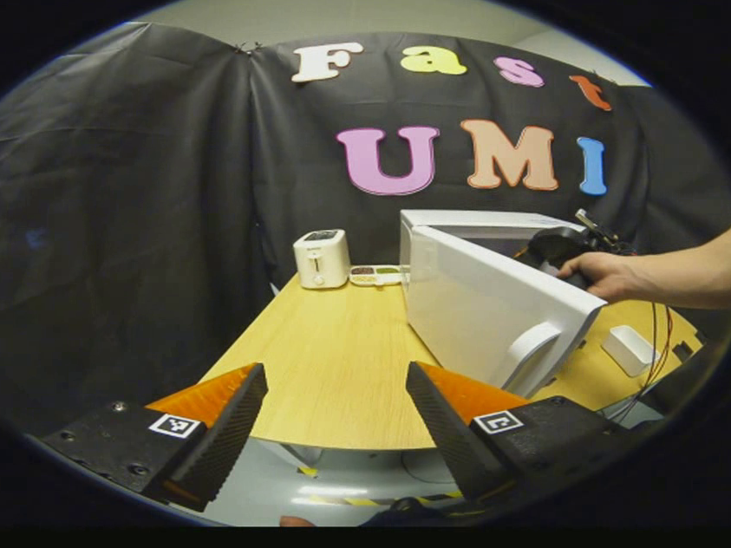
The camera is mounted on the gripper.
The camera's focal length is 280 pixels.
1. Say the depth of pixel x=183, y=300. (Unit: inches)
About 22.2 inches.
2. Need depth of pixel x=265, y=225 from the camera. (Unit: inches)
Pixel x=265, y=225 sits about 33.5 inches away.
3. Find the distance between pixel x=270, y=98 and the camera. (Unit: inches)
Looks like 26.9 inches.
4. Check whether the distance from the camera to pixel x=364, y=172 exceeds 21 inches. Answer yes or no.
Yes.
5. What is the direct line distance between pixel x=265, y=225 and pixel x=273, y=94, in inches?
approx 19.9 inches
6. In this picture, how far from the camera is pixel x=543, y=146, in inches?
About 27.4 inches.
